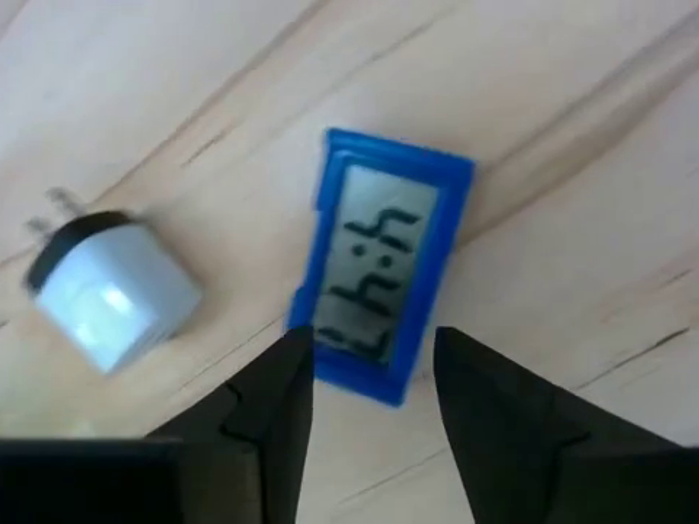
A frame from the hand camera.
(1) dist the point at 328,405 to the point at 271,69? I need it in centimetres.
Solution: 9.5
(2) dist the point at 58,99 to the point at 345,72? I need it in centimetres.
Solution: 9.1
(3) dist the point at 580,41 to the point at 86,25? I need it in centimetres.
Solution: 13.3
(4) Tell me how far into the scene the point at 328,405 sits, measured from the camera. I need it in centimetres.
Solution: 13.9
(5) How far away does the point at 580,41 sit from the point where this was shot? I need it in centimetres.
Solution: 10.8
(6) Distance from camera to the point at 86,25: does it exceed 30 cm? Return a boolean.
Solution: False
